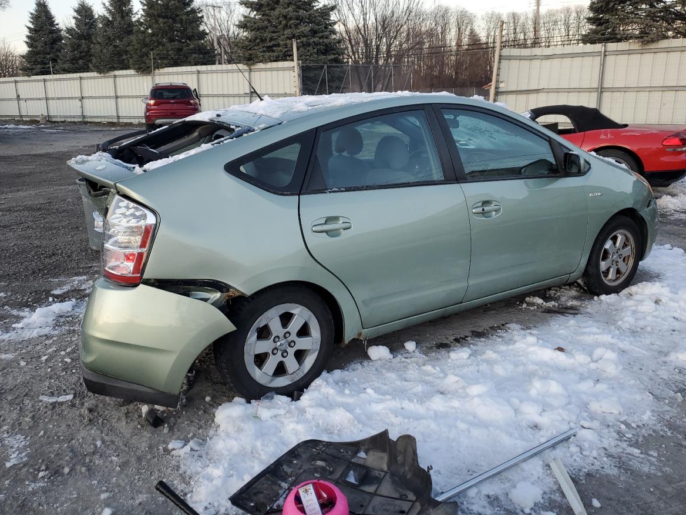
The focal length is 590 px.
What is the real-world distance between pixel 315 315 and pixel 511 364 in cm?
121

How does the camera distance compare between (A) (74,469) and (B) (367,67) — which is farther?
(B) (367,67)

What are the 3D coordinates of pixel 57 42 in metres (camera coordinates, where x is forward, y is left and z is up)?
(44.43, 21.65, 16.30)

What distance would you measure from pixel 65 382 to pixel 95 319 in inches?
33.1

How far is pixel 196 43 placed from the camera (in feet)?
116

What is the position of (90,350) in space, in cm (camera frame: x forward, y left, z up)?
(280, 121, -44)

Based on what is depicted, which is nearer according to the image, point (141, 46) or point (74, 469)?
point (74, 469)

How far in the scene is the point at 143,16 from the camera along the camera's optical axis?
34.6 meters

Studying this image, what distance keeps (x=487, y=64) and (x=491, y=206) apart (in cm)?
2641

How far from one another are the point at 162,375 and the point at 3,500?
2.59 feet

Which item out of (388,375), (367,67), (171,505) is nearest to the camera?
(171,505)

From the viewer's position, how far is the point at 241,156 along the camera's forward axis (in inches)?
117

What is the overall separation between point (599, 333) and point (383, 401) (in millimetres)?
1678

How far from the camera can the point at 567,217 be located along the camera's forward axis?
401cm

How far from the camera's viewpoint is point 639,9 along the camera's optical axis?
19.2m

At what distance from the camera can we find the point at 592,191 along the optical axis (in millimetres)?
4149

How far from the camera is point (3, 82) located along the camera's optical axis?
33342 millimetres

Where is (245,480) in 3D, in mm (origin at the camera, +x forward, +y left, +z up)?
(2466, 408, -935)

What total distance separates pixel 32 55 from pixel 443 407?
166 ft

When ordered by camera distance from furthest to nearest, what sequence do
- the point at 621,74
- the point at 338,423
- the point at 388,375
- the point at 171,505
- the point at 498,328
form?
the point at 621,74, the point at 498,328, the point at 388,375, the point at 338,423, the point at 171,505

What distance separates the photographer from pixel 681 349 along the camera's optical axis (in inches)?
142

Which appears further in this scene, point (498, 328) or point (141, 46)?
point (141, 46)

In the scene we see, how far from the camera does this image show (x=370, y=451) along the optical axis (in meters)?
2.49
